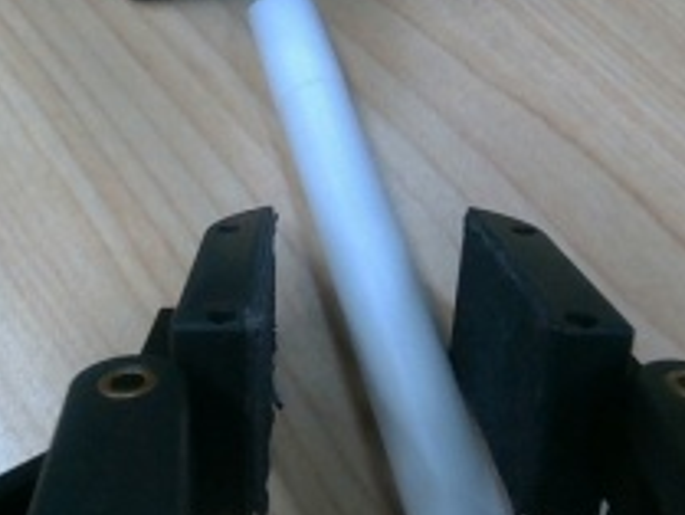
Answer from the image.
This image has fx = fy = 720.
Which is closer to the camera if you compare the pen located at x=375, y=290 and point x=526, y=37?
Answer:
The pen located at x=375, y=290
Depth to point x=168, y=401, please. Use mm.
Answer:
Approximately 66 millimetres
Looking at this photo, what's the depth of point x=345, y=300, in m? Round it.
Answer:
Approximately 0.09 metres
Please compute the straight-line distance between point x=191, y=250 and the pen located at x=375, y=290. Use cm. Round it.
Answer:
Approximately 4 centimetres
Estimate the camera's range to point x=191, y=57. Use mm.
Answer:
Approximately 131 millimetres
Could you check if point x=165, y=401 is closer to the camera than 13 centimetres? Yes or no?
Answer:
Yes
